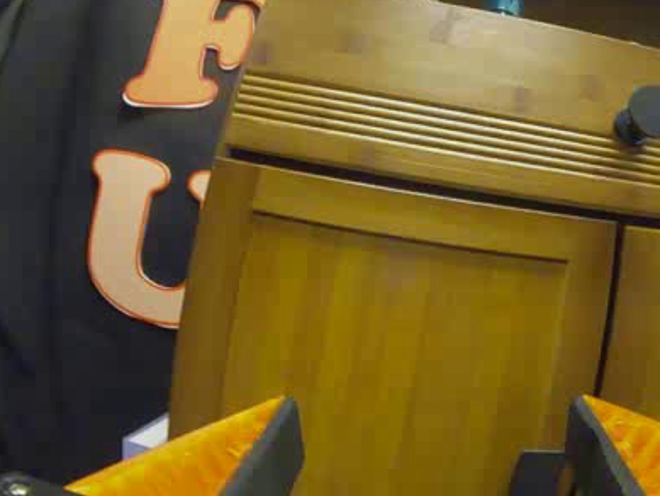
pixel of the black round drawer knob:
x=647, y=116
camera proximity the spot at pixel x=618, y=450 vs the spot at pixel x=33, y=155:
spot at pixel x=618, y=450
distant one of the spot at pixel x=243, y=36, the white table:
not in frame
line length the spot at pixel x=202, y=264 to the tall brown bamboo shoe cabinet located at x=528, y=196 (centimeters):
22.0
